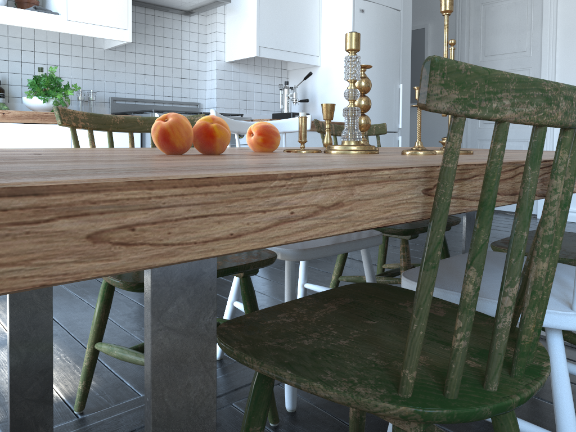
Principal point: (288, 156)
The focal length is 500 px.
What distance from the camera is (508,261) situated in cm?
57

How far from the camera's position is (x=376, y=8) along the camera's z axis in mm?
3813

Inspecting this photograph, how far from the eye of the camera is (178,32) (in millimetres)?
3657

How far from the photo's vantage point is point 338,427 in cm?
129

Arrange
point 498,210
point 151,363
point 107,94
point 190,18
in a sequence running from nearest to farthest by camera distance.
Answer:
point 151,363 < point 107,94 < point 190,18 < point 498,210

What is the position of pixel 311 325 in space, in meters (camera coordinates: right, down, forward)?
(0.04, 0.28, 0.81)

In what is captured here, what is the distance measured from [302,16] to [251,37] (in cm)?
49

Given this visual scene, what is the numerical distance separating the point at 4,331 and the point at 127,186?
1962mm

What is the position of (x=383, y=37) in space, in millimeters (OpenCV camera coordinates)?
(752, -933, 3885)

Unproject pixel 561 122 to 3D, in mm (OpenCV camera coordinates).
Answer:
(306, -39, 554)

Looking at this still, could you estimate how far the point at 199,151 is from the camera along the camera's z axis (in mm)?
1051

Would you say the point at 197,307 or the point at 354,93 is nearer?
the point at 197,307

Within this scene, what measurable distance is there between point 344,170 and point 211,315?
0.75ft

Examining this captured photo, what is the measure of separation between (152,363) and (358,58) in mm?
927

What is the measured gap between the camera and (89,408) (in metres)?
1.37

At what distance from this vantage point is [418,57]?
5.83 metres

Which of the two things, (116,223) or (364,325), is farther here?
(364,325)

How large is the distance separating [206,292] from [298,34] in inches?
133

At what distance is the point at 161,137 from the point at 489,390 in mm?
705

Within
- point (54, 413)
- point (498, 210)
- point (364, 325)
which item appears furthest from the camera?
point (498, 210)

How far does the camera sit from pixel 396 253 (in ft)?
10.8

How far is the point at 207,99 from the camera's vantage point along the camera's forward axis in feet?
12.5

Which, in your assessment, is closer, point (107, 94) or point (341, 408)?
point (341, 408)
